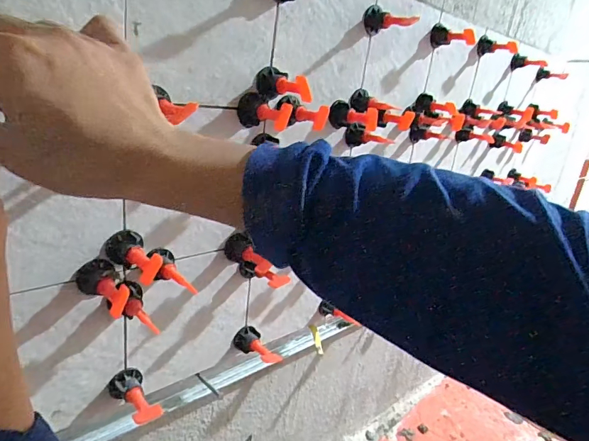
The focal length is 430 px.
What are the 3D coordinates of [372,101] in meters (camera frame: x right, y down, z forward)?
(0.096, -0.147, 0.528)

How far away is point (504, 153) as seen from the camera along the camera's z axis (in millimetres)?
910

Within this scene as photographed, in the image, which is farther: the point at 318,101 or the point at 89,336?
the point at 318,101

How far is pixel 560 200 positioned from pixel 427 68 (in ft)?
3.539

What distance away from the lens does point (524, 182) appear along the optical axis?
3.183ft

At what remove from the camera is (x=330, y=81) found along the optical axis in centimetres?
49.5

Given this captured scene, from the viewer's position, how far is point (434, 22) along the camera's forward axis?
0.601m

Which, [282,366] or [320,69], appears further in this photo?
[282,366]

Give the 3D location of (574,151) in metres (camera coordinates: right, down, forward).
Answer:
(0.866, -0.214, 1.321)

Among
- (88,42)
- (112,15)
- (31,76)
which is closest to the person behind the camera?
(31,76)

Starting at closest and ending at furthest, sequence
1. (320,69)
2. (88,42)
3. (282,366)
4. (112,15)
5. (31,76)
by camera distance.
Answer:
(31,76) → (88,42) → (112,15) → (320,69) → (282,366)

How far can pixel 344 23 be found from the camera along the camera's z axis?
0.483m

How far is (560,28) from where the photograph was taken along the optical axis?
0.958 m

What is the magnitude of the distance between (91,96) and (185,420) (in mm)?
460

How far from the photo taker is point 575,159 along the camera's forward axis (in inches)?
52.94

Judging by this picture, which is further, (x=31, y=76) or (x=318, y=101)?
(x=318, y=101)

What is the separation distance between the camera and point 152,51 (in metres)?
0.350

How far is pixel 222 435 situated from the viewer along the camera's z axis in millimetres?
601

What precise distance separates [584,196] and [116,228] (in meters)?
2.454

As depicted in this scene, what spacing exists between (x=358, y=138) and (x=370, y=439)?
679mm

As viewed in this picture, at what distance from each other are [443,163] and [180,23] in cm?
54.7

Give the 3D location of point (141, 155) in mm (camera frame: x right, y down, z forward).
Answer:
(-78, -33, 219)

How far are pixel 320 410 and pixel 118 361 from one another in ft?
1.528
